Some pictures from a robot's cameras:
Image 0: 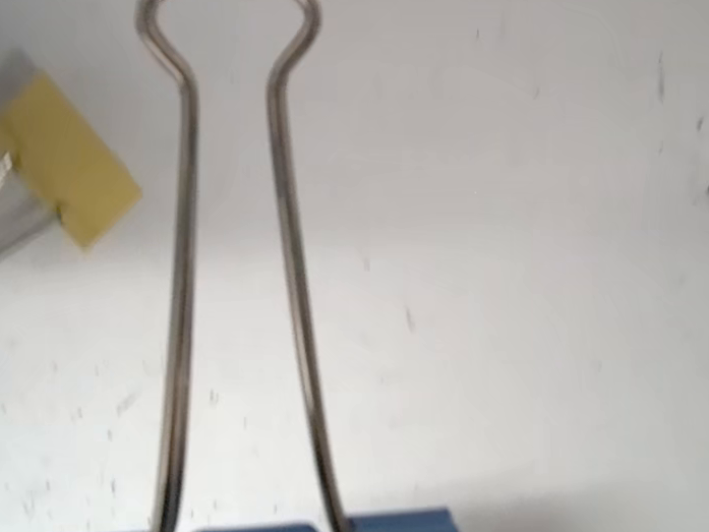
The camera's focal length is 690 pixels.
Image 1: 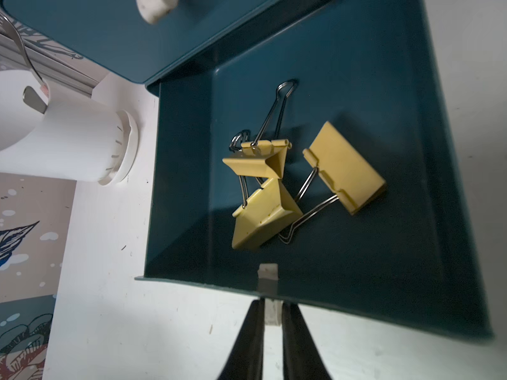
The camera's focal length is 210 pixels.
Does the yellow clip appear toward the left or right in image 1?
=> right
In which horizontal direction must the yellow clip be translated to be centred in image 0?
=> right
